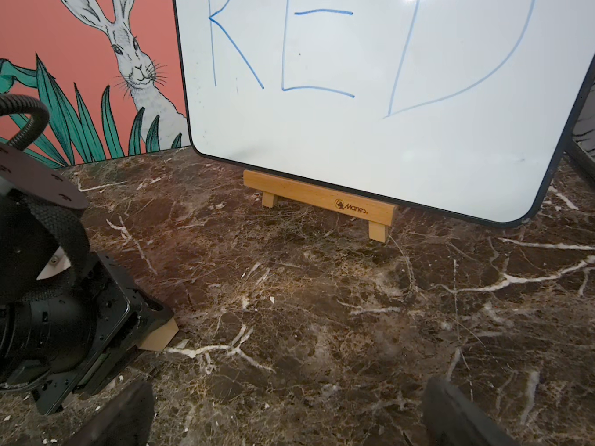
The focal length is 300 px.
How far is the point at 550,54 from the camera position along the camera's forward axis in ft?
0.726

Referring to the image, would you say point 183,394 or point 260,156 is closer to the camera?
point 183,394

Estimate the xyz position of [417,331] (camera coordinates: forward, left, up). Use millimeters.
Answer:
(278, -110, -93)

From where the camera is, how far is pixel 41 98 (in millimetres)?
543

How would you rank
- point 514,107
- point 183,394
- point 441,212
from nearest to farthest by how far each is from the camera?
point 514,107
point 183,394
point 441,212

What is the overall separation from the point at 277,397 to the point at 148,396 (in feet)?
0.632

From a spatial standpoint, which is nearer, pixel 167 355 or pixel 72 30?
pixel 167 355

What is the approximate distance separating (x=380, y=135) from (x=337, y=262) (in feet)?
0.446

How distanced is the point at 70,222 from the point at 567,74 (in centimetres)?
32.2

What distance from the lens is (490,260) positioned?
0.314 m

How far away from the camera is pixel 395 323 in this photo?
0.286 meters

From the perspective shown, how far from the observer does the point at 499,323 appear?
273 millimetres

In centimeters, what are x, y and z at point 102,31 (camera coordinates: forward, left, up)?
(48.7, 33.3, 30.4)

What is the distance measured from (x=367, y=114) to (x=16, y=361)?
316 mm

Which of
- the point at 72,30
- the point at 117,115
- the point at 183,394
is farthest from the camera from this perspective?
the point at 117,115

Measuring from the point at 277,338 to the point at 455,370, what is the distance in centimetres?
15.8

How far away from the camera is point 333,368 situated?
26.8cm

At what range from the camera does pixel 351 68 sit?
0.293 meters

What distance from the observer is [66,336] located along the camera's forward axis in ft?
0.575

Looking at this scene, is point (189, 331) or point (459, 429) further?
point (189, 331)

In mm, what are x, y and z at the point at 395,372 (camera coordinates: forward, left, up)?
(259, -84, -120)

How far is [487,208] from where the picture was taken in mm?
277

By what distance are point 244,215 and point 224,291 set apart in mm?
117
